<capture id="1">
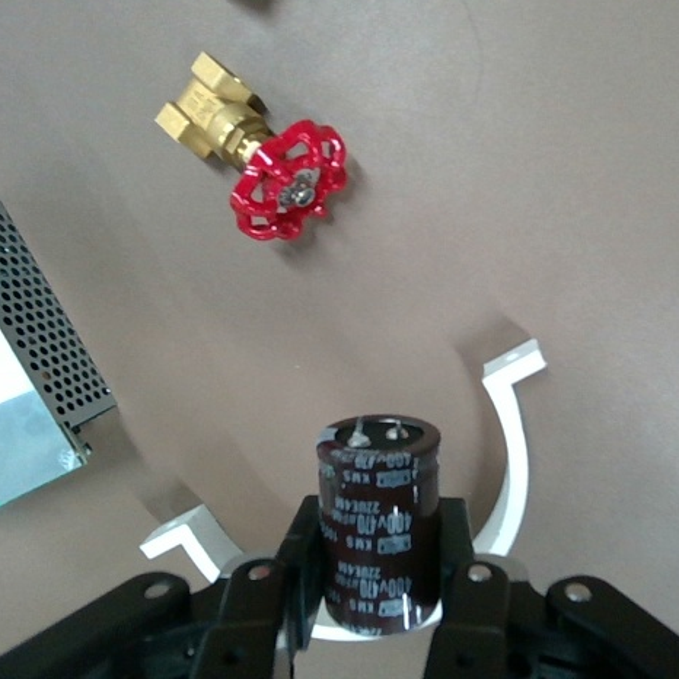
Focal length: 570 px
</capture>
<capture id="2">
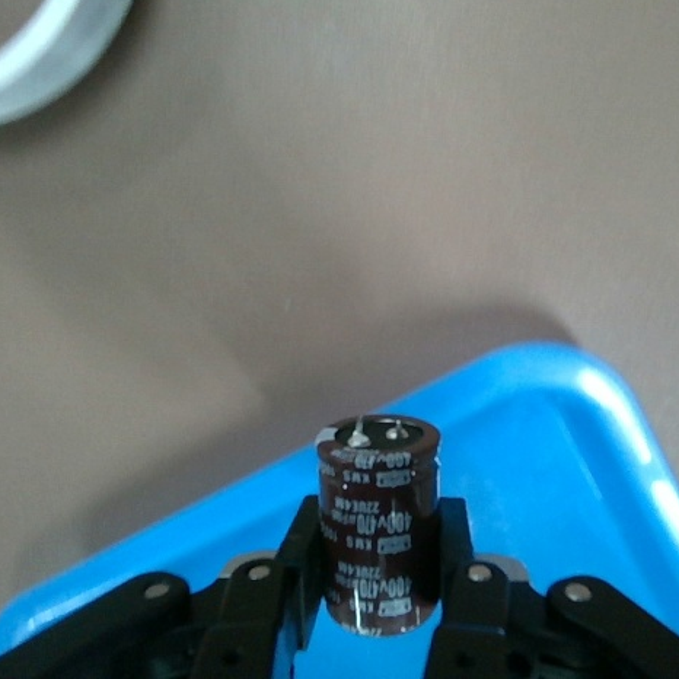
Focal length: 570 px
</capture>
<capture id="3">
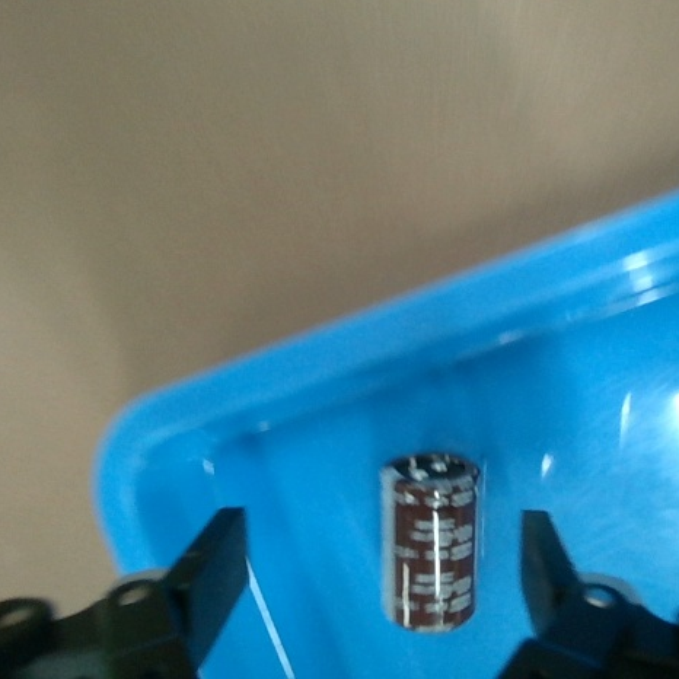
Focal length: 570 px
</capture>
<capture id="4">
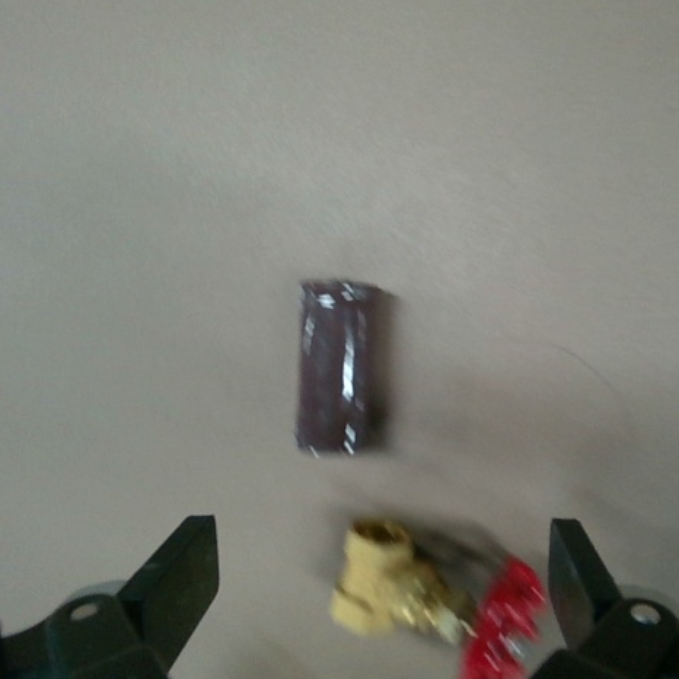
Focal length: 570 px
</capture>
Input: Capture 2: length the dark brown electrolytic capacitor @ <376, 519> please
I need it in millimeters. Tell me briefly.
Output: About 51 mm, I think.
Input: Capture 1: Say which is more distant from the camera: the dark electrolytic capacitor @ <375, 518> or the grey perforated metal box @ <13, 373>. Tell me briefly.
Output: The grey perforated metal box, I'd say.
